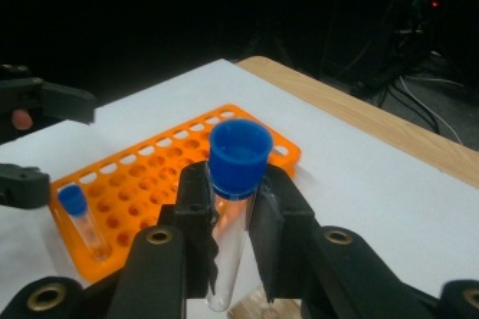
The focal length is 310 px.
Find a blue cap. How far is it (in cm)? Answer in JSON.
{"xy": [240, 140], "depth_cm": 7.1}
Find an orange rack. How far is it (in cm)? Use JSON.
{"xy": [128, 183], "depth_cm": 30.7}
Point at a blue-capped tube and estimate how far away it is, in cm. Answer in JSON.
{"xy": [71, 197], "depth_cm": 20.1}
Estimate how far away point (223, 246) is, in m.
0.089
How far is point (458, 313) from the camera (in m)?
0.052
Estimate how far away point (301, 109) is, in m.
0.463
